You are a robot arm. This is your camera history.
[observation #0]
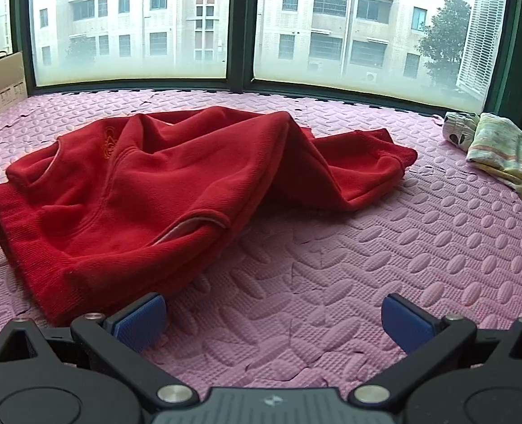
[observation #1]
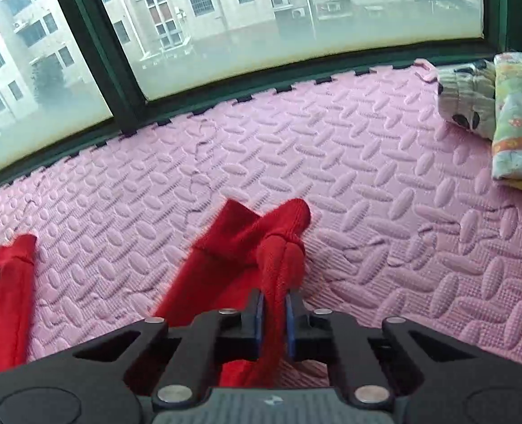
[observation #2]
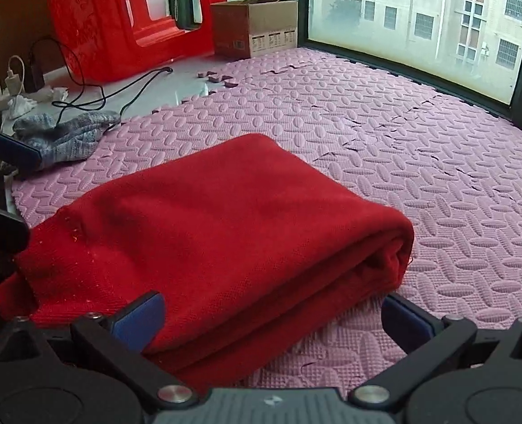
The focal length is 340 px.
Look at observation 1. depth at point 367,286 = 20.3 cm
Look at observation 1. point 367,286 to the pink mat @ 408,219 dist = 6.5 cm
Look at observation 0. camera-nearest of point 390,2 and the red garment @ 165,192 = the red garment @ 165,192
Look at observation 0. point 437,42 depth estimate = 59.8 cm
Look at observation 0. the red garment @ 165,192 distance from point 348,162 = 22.5 cm
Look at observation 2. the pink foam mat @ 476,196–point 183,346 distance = 33.2 cm
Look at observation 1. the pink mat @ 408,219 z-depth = 22.9 cm
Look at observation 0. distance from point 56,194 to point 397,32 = 69.3 cm
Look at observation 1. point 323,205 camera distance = 26.2 cm
